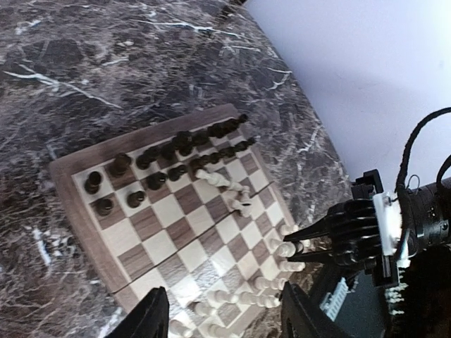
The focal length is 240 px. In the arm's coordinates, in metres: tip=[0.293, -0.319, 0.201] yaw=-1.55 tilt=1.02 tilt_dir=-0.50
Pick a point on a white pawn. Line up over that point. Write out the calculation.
White pawn: at (204, 310)
Spot straight below the gripper: (121, 278)
Offset right in the image ≈ 0.096 m
Offset up in the image ≈ -0.036 m
Image right, in the arm's axes = (cos(yaw), sin(yaw)) = (cos(-1.55), sin(-1.55)) = (0.021, -1.000)
Image up, in the arm's axes = (-sin(yaw), cos(yaw)) = (1.000, 0.021)
Move = offset right × image right + offset up × image up = 0.096 × (0.021, -1.000) + (-0.036) × (1.000, 0.021) = (-0.034, -0.097) m
Goal = tip + move = (0.293, -0.319) + (-0.034, -0.097) = (0.259, -0.416) m
Distance to move = √((-0.034)² + (-0.097)²) = 0.103 m
Lined up already (within 0.02 m)? 0.103 ≥ 0.02, so no
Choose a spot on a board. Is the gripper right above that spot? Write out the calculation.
Board: at (184, 242)
Spot straight below the gripper: (121, 278)
Offset right in the image ≈ 0.069 m
Offset up in the image ≈ 0.044 m
Image right, in the arm's axes = (cos(yaw), sin(yaw)) = (cos(-1.55), sin(-1.55)) = (0.021, -1.000)
Image up, in the arm's axes = (-sin(yaw), cos(yaw)) = (1.000, 0.021)
Move = offset right × image right + offset up × image up = 0.069 × (0.021, -1.000) + 0.044 × (1.000, 0.021) = (0.045, -0.068) m
Goal = tip + move = (0.293, -0.319) + (0.045, -0.068) = (0.338, -0.387) m
Distance to move = √(0.045² + (-0.068)²) = 0.082 m
Lined up (within 0.02 m)? 0.082 ≥ 0.02, so no
